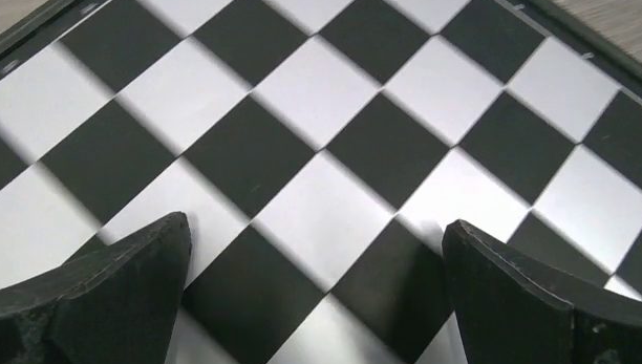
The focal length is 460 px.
* **closer to camera (the surface at (x=239, y=124) vs the surface at (x=68, y=297)):** surface at (x=68, y=297)
* **range to the surface at (x=222, y=249) (cm):** 15.4
* **the surface at (x=553, y=149) depth from viewpoint (cm):** 17.4
* **the surface at (x=273, y=161) range from camera (cm):** 16.5
* **est. distance the surface at (x=439, y=298) to the surface at (x=68, y=297) (cm):** 11.2
* **estimated 3D distance, the surface at (x=553, y=149) to the surface at (x=273, y=161) (cm):** 10.8
* **the surface at (x=497, y=182) z distance from camera (cm):** 16.8
